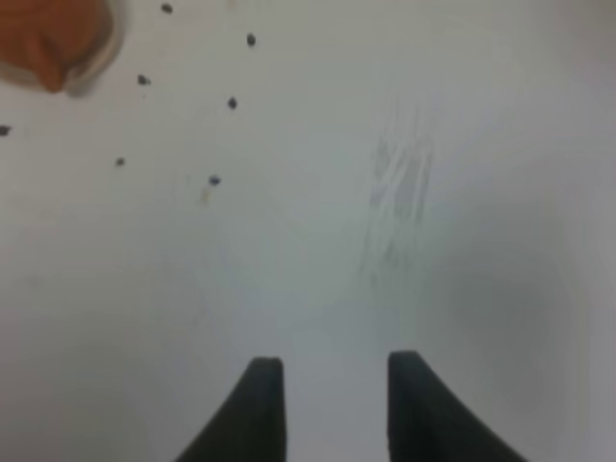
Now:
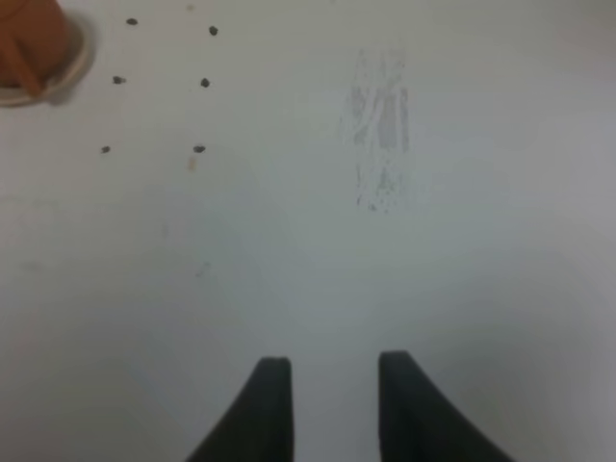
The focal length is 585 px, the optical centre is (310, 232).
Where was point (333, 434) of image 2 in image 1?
out of view
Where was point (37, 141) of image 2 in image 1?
[50, 137]
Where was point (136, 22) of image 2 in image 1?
[171, 10]
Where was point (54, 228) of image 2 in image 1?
[57, 242]
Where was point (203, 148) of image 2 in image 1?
[218, 181]
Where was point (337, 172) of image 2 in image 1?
[345, 236]
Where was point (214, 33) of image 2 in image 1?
[251, 43]
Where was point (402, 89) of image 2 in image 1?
[429, 153]
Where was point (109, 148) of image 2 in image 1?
[124, 161]
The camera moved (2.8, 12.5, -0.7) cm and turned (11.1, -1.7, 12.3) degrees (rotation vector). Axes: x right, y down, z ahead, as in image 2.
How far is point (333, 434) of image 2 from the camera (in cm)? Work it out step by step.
In image 1: out of view, so can't triangulate
Estimated depth ≈ 34.3 cm
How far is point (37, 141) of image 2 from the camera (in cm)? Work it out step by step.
In image 1: (50, 137)
Lens distortion: small
Corrected for the turn = (50, 137) rotated by (-11.1, 1.7, -12.3) degrees = (69, 305)
Disparity in y = 305 - 141 = 164 px
Pixels from centre = 305 - 232 = 73 px
Depth = (focal length × move down - pixels from centre × move ahead) / disparity = (585 × 12.5 - 73 × (-0.7)) / 164 = (7312.5 - (-51.1)) / 164 = 7363.6 / 164 = 44.9 cm
